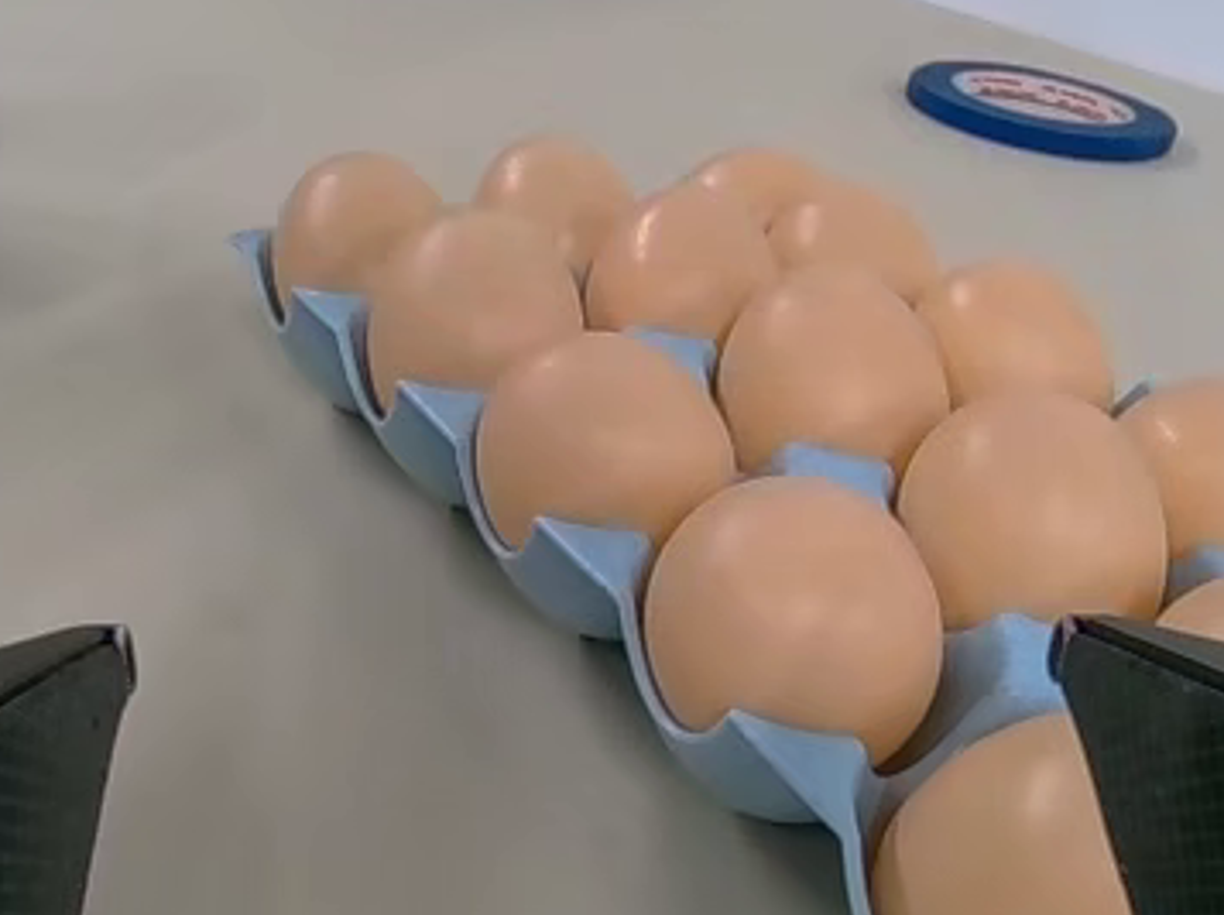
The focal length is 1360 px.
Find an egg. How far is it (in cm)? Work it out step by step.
Position in the image: (793, 611)
Edges: (650, 584), (941, 637)
Span in pixels = sqrt((941 - 650)^2 + (637 - 584)^2) = 296 px
True span ≈ 4.3 cm
Distance from the camera = focal length * true span / span in pixels = 1360 * 4.3 / 296 = 19.8 cm
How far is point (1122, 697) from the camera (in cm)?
9.6
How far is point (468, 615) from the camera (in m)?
0.248
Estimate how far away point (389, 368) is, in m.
0.261
